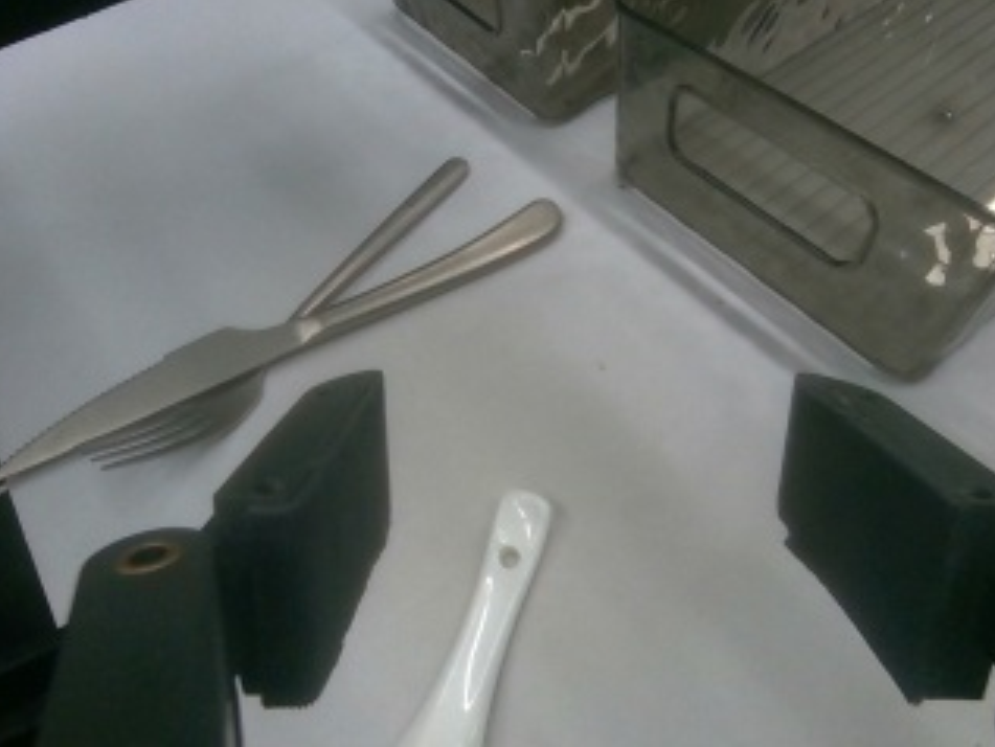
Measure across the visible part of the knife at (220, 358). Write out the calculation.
Actual size ≈ 21.7 cm
Edge pixels: (31, 440), (559, 213)
Size in the image = √((559 − 31)² + (440 − 213)²) = 575 px
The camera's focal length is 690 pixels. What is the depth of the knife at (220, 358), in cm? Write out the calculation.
Depth = focal length × actual size ÷ size in the image = 690 × 21.7 ÷ 575 = 26.0 cm
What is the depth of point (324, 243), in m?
0.29
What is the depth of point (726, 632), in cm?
19.3
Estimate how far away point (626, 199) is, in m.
0.29
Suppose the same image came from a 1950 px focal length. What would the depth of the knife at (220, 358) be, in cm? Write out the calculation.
Depth = focal length × actual size ÷ size in the image = 1950 × 21.7 ÷ 575 = 73.6 cm
